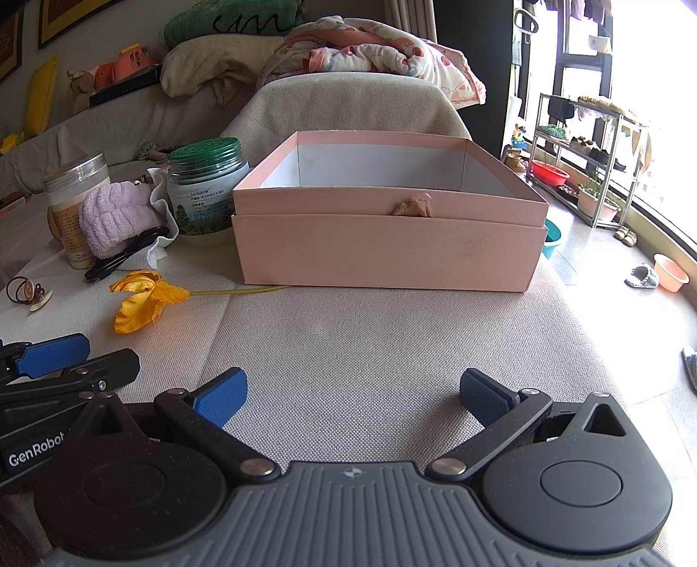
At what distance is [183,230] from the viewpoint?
0.805 feet

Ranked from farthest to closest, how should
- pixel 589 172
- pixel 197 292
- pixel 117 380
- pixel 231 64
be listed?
pixel 589 172
pixel 231 64
pixel 197 292
pixel 117 380

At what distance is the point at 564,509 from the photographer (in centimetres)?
3.8

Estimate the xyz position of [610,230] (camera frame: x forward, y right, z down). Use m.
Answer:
(1.593, 1.694, -0.422)

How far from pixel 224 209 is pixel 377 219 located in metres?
0.135

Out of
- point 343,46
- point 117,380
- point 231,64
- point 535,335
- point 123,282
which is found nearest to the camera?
point 117,380

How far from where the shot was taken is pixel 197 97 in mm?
827

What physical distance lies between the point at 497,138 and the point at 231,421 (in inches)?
43.36

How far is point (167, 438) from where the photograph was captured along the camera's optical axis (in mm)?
75

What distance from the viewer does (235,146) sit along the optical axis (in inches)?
9.33

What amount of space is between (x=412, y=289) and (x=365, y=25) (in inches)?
22.74

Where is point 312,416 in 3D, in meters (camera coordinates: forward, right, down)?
(0.142, -0.018, 0.056)

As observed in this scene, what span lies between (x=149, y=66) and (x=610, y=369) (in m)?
1.372

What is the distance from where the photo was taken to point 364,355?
171 mm

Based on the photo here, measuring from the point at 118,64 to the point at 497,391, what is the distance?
148.8 centimetres

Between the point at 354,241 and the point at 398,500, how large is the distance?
162mm

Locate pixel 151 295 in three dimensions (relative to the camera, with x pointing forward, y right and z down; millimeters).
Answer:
(157, -110, 0)

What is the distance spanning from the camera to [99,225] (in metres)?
0.200

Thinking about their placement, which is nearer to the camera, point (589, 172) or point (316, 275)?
point (316, 275)

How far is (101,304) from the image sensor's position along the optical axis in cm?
20.2

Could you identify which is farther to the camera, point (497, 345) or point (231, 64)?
point (231, 64)

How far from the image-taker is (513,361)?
16.5 cm

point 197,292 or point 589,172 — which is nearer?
point 197,292
